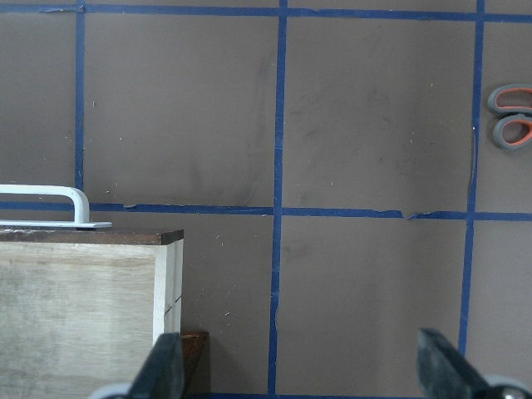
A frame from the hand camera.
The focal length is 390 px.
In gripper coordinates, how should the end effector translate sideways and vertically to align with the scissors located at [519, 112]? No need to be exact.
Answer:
right by 0.29 m; up by 0.13 m
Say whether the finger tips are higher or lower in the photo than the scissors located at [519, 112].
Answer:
lower
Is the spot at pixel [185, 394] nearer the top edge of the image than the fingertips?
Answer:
no
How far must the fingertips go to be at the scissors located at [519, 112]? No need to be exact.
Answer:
0.45 m
